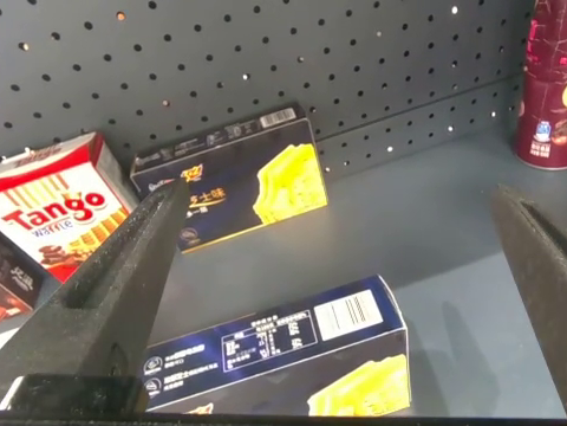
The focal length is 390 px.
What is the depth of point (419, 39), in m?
0.343
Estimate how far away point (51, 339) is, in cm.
6.3
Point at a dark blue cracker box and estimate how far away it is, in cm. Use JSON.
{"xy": [246, 165], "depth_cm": 33.4}
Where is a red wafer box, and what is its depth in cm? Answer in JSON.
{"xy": [52, 195], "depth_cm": 28.6}
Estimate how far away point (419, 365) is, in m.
0.263
